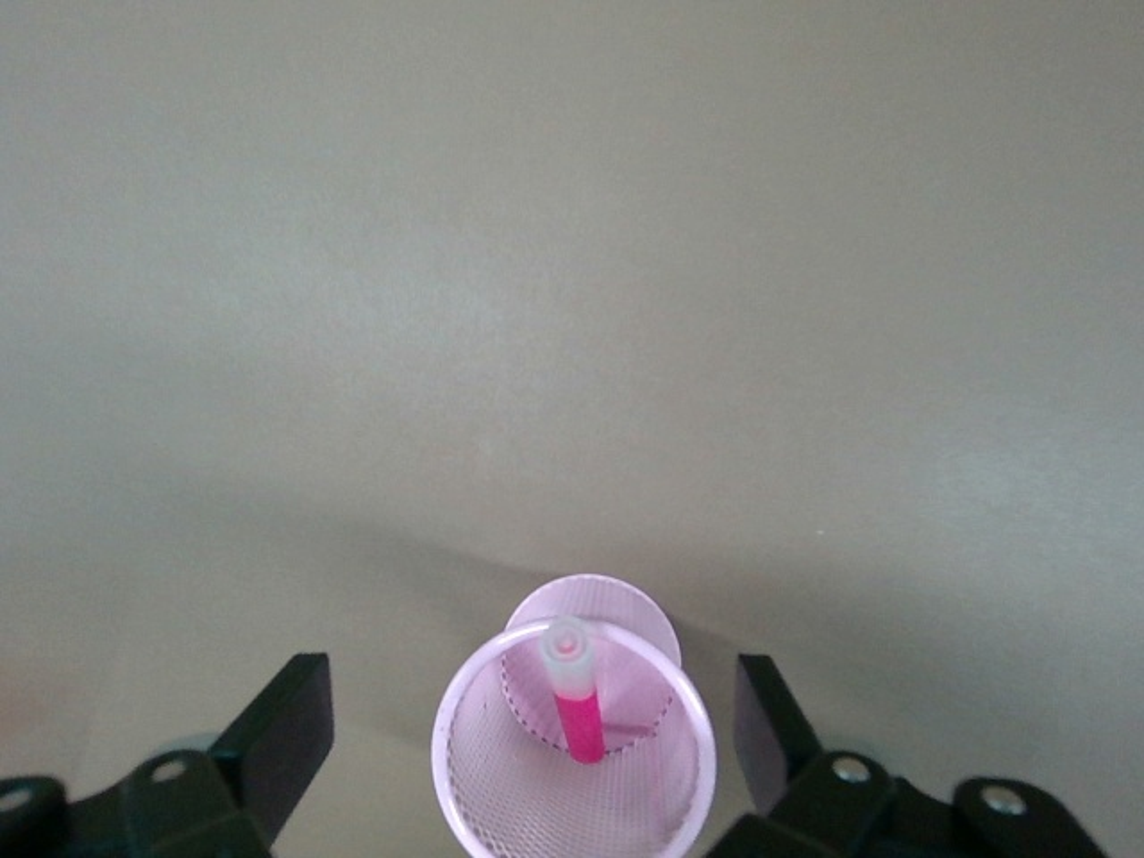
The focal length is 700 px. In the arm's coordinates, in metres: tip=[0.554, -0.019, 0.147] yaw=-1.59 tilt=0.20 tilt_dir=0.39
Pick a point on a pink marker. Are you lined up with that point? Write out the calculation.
Pink marker: at (576, 705)
Spot straight below the gripper: (549, 666)
Error right in the image ≈ 0.005 m
Error up in the image ≈ -0.018 m
Image right, in the arm's axes = (cos(yaw), sin(yaw)) = (cos(-1.59), sin(-1.59)) = (-0.019, -1.000)
Image up, in the arm's axes = (-sin(yaw), cos(yaw)) = (1.000, -0.019)
Move = error right · image right + error up · image up = 0.005 · (-0.019, -1.000) + (-0.018) · (1.000, -0.019) = (-0.018, -0.005) m
New position = tip + move = (0.554, -0.019) + (-0.018, -0.005) = (0.536, -0.024) m
Length of the move = √((-0.018)² + (-0.005)²) = 0.019 m
Lined up (within 0.02 m)? 0.019 < 0.02, so yes
